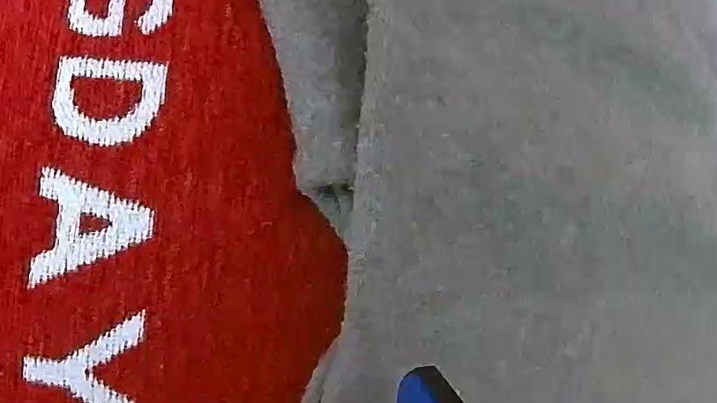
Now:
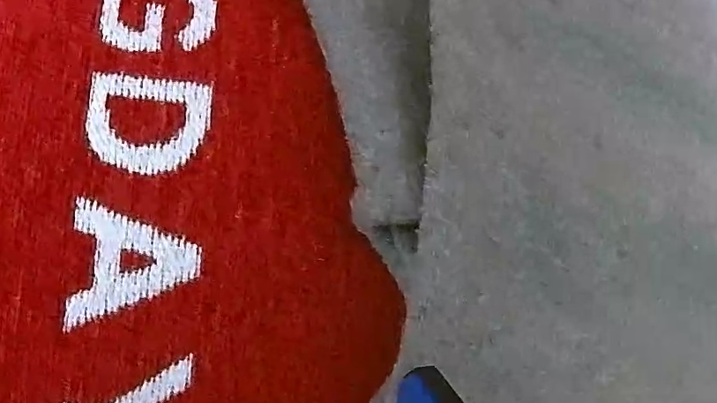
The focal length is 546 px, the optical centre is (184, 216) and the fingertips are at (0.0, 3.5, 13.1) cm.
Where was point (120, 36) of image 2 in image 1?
[85, 23]
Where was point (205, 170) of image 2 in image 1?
[158, 140]
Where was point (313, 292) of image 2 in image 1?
[259, 250]
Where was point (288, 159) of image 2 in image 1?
[236, 128]
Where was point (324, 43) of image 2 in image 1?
[269, 22]
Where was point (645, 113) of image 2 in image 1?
[614, 90]
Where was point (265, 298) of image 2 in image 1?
[213, 257]
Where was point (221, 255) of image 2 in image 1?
[172, 217]
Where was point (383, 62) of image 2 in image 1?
[323, 37]
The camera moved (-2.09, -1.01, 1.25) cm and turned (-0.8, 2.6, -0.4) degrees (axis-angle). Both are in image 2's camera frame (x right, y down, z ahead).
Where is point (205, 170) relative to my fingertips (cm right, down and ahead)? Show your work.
Match in image 1: (158, 140)
Lens distortion: small
Without the rotation = (158, 140) rotated by (0.8, -2.6, 0.4) degrees = (134, 132)
Shift in x = 134 - 205 = -71 px
Pixels from centre = 134 - 184 = -50 px
Depth = (focal length × move right - pixels from centre × move ahead) / shift = (546 × (-2.09) - (-50) × 1.25) / (-71) = (-1141.14 - (-62.5)) / (-71) = -1078.64 / (-71) = 15.2 cm
Right of the camera = (x - centre x) × depth / focal length = (205 - 184) × 15.2 / 546 = 0.6 cm
Down from the camera = (y - centre y) × depth / focal length = (170 - 216) × 15.2 / 546 = -1.3 cm
From the fingertips = (right, down, depth) - fingertips = (0.6, -1.3, 15.2) - (0.0, 3.5, 13.1) = (0.6, -4.8, 2.1) cm
Would the fingertips close on that exact spot? no
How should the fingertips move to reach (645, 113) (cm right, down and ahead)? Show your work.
Match in image 1: (614, 90)
Lens distortion: too large to triangulate
Depth by eye ≈ 13.8 cm
Right of the camera ≈ 16.2 cm
Down from the camera ≈ -3.6 cm
From the fingertips = (right, down, depth) - fingertips = (16.2, -3.6, 13.8) - (0.0, 3.5, 13.1) = (16.2, -7.1, 0.7) cm
Would the fingertips close on that exact spot? no
